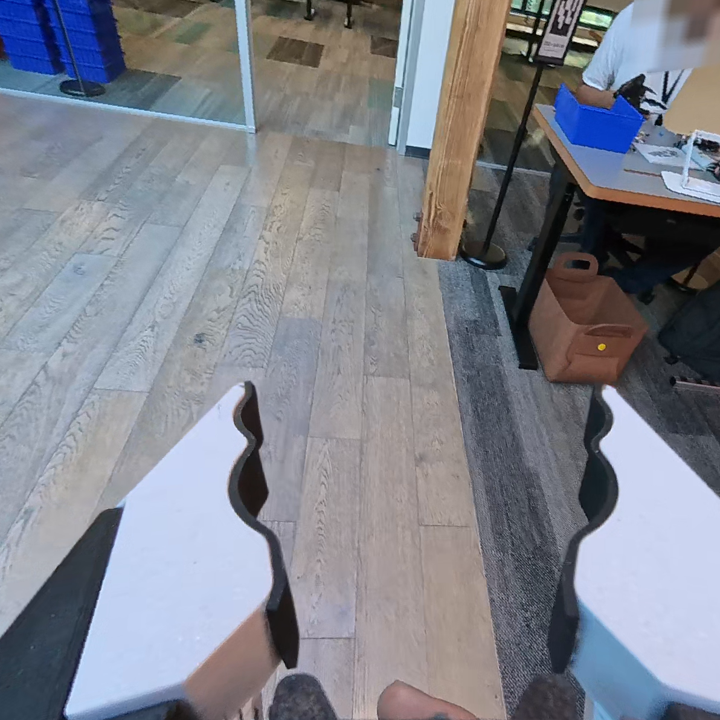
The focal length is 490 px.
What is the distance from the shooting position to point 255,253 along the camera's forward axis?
2325 mm

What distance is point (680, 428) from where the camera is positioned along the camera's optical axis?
65.86 inches

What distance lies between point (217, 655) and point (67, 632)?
0.021m

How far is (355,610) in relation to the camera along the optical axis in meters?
1.114

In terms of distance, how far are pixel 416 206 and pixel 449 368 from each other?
54.14 inches

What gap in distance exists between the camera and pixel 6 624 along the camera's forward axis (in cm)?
108.1

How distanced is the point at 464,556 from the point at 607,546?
1.289m

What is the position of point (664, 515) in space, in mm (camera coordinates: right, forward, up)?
(53, 75, -27)

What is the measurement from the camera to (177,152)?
308.0cm

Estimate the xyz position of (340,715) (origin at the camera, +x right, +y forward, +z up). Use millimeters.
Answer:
(-35, 936, -739)

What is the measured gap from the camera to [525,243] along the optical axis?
268.9cm

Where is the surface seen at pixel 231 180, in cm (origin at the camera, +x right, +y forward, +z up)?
(-63.9, 286.7, 92.8)

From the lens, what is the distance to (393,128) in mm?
3534

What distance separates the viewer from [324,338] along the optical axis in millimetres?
1900

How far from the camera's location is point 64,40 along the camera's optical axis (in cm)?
360.2
